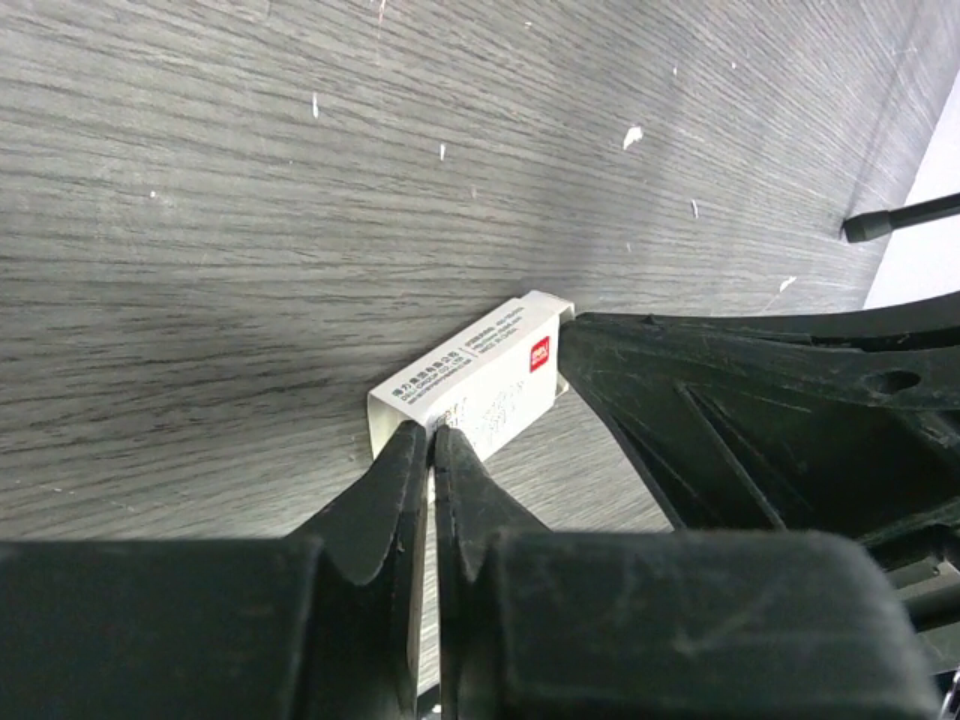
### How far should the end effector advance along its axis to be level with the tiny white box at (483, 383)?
14 millimeters.

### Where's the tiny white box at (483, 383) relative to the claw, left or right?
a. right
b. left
a

